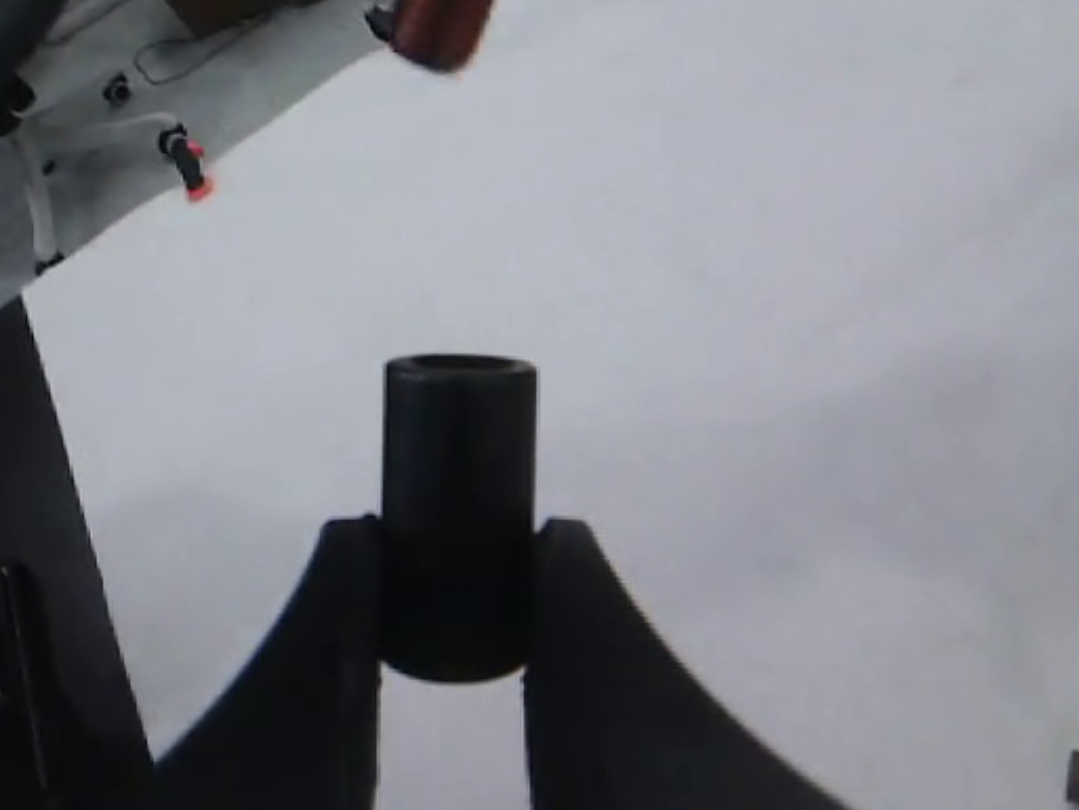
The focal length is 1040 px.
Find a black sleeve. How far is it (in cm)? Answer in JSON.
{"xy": [459, 501], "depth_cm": 10.8}
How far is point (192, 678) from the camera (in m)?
0.44
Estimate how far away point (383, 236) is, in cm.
58.7
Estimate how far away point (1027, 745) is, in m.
0.31
